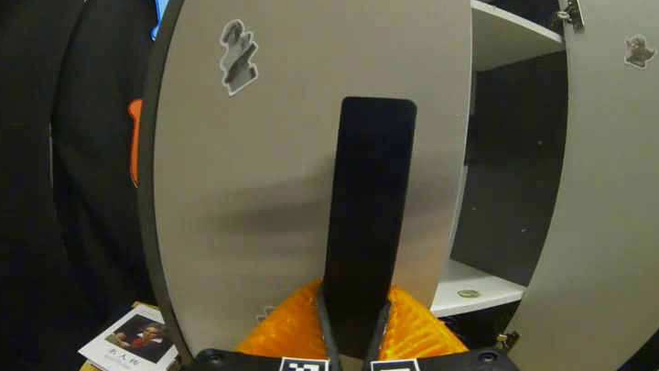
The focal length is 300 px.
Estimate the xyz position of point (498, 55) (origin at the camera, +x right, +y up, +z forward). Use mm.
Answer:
(269, 233, 369)

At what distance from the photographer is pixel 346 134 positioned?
0.111 meters

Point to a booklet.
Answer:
(137,344)

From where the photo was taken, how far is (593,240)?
0.239 meters

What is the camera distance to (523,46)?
30.3 cm

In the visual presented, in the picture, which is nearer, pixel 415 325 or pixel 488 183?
pixel 415 325

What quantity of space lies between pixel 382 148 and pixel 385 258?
2.00 inches

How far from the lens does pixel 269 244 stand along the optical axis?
0.550ft

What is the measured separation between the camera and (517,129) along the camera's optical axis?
1.322 ft

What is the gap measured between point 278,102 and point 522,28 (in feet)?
1.071

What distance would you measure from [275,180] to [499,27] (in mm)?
341

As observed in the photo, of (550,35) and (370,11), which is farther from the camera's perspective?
(550,35)

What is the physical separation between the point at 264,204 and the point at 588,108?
383 mm

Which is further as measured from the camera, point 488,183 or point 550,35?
point 488,183

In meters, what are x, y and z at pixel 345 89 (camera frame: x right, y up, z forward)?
(0.008, 0.058, 0.149)

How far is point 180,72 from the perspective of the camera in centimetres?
14.6

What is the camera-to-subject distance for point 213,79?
5.83 inches

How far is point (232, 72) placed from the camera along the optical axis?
14.7 cm
